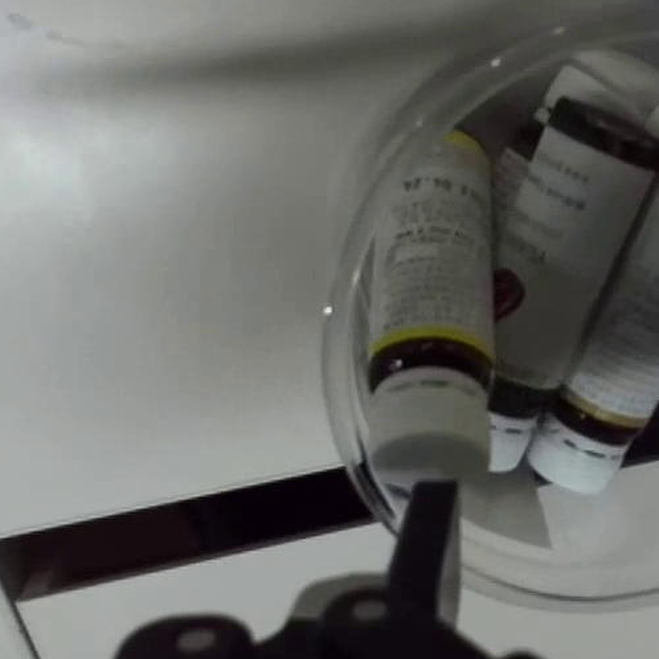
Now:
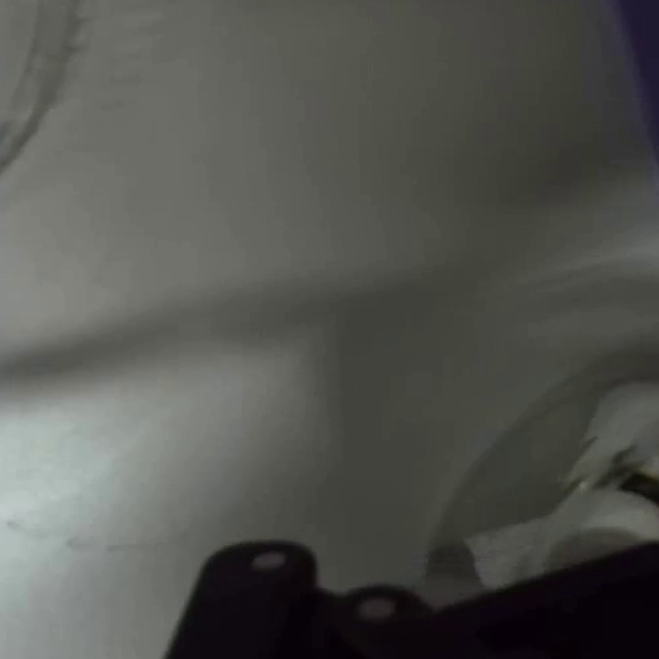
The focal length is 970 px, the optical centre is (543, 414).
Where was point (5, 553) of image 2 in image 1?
out of view
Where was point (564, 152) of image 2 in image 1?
out of view
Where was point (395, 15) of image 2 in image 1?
out of view
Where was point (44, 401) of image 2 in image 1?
out of view
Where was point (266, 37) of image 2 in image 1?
out of view
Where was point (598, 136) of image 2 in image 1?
out of view
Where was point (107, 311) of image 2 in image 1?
out of view
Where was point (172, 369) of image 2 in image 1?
out of view
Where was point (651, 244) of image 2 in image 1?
out of view
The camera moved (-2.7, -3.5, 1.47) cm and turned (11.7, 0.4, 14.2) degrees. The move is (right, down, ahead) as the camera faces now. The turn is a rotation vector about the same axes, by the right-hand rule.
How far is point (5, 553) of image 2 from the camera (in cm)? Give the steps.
Match in image 1: out of view, so can't triangulate
Depth by eye ≈ 18.5 cm
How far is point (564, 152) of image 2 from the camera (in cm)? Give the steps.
Match in image 1: out of view, so can't triangulate
Depth by eye ≈ 20.5 cm
